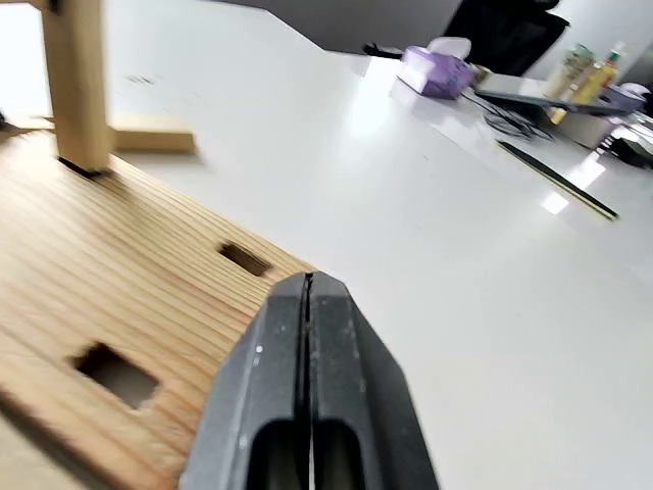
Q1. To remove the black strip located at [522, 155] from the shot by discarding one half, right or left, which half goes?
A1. right

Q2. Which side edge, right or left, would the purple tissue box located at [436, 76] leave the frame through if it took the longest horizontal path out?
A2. left

